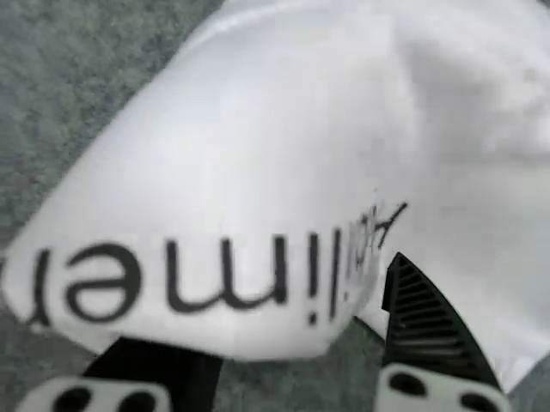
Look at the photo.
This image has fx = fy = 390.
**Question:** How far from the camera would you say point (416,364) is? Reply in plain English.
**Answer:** 8.8 centimetres from the camera.

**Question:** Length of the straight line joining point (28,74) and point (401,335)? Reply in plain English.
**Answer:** About 11.9 centimetres apart.

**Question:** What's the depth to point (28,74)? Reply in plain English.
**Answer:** 10.6 centimetres or so.

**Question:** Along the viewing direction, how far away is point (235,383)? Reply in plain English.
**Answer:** Point (235,383) sits about 14.4 centimetres away.

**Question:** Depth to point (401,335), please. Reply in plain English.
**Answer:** It's 9.6 centimetres away.

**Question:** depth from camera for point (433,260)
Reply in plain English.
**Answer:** It's 14.3 centimetres away.

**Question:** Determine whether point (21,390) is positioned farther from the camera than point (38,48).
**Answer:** Yes

